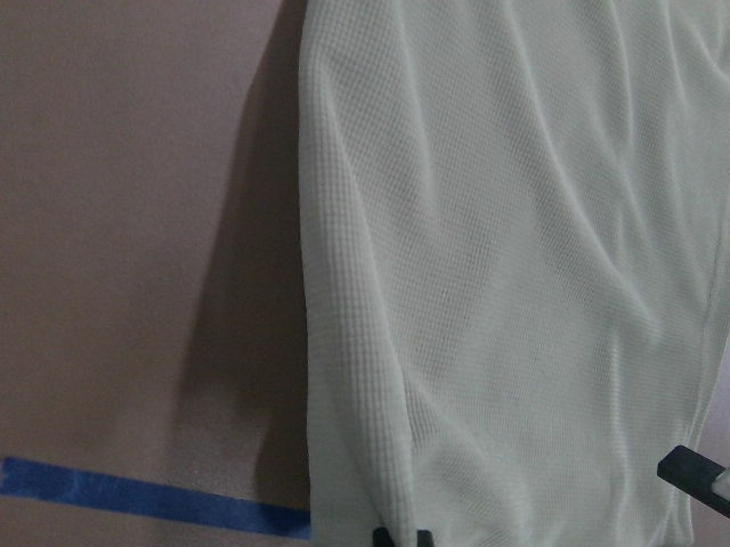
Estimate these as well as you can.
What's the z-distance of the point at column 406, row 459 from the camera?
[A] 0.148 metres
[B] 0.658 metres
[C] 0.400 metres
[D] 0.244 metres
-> A
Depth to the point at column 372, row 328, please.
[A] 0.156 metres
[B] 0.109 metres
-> A
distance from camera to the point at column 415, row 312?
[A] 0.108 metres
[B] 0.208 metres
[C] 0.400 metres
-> B
